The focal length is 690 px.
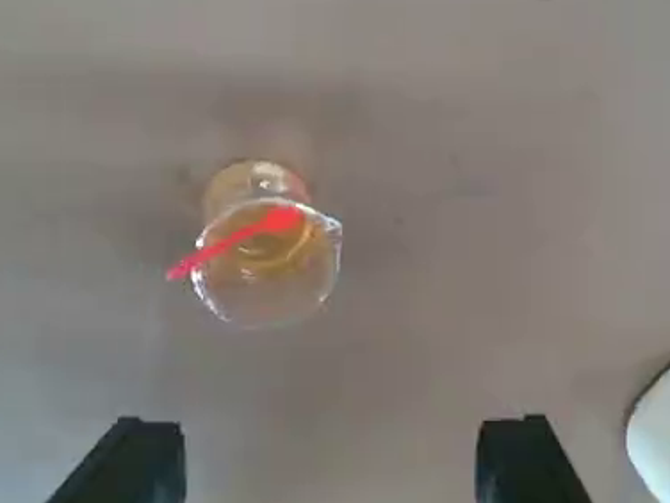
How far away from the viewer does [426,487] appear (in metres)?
0.576

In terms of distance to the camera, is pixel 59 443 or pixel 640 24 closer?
pixel 640 24

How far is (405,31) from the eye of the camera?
1.401ft

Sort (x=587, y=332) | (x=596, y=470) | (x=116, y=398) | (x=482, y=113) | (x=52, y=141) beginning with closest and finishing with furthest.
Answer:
1. (x=52, y=141)
2. (x=482, y=113)
3. (x=116, y=398)
4. (x=587, y=332)
5. (x=596, y=470)

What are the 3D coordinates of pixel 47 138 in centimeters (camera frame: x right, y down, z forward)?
(-17.3, -6.9, 42.4)

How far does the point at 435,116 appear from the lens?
0.452m

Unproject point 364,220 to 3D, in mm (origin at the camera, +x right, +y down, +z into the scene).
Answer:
(21, -22, 474)

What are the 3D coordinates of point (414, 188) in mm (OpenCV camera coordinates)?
(55, -44, 470)

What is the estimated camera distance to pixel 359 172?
0.460 meters

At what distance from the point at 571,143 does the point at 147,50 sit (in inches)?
11.33

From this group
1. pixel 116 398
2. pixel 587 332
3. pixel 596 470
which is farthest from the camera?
pixel 596 470

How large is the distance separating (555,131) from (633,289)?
0.153 meters

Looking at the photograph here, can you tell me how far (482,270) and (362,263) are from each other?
90 mm

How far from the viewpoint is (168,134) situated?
0.433m

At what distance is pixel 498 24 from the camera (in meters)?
0.433

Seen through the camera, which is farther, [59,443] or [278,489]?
[278,489]

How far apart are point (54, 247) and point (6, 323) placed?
0.064m

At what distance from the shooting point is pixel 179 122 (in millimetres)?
431

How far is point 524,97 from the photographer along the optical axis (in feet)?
1.493

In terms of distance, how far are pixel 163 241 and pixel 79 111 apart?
9.7cm

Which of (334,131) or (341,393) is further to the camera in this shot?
(341,393)

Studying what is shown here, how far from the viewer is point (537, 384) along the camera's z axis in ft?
1.810

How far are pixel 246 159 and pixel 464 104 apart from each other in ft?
0.484
